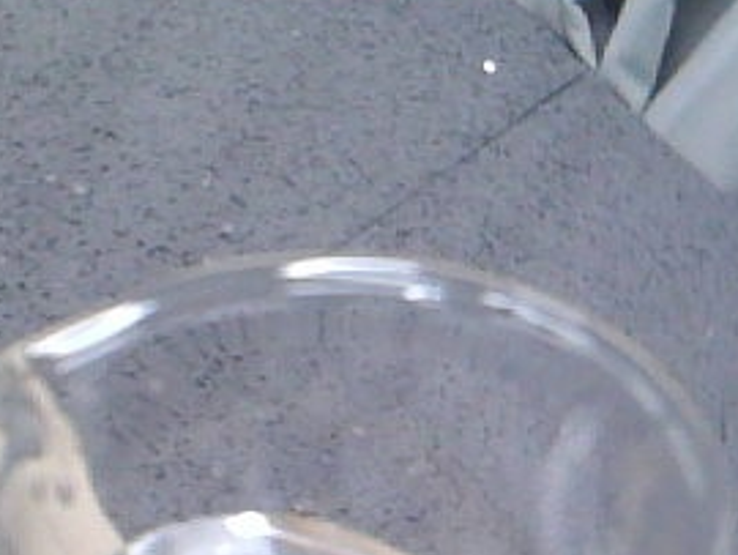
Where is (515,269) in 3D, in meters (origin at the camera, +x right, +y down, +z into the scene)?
(0.050, -0.003, 0.457)

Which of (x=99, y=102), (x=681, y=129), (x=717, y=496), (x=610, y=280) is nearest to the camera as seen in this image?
(x=717, y=496)

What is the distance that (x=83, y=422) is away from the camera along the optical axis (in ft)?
0.450

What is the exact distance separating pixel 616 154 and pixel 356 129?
0.117 metres

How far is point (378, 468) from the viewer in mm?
160

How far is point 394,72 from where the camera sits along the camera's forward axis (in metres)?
0.493

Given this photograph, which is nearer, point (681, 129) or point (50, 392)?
point (50, 392)

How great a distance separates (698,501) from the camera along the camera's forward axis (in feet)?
1.109

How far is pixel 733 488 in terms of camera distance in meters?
0.436

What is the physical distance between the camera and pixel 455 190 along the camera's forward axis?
0.467 meters

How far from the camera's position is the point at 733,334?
0.487 meters

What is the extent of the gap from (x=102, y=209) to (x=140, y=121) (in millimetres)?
41

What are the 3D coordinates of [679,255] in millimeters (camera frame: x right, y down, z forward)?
(115, -8, 503)

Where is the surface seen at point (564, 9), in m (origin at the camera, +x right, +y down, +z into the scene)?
(0.078, -0.106, 0.545)

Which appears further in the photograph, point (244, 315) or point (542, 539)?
point (244, 315)

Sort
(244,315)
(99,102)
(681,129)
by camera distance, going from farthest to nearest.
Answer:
1. (681,129)
2. (99,102)
3. (244,315)

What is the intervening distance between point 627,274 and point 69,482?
37.9cm

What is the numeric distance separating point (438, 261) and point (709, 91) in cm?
15.4

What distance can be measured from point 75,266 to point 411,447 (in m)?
0.232

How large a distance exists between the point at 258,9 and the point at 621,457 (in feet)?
1.164

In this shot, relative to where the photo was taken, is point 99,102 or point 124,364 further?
point 99,102

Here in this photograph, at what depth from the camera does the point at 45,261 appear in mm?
367

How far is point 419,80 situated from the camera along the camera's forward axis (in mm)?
496
